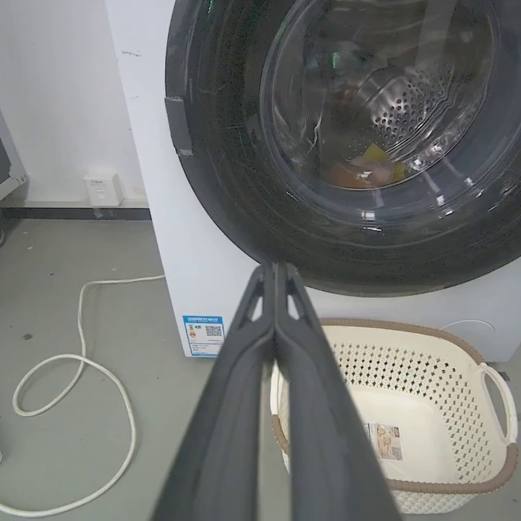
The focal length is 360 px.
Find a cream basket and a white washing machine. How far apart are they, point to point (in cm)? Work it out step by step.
Cream basket: at (415, 373), depth ~ 61.4 cm
White washing machine: at (383, 138), depth ~ 45.3 cm
Offset in the image plane ~ 37.2 cm
Depth offset = 61.4 - 45.3 = 16.1 cm
Total distance = sqrt(offset in the image plane**2 + depth offset**2) = sqrt(37.2**2 + 16.1**2) = 40.5 cm
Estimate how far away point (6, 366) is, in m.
0.711
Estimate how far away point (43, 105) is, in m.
0.972
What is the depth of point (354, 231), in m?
0.484
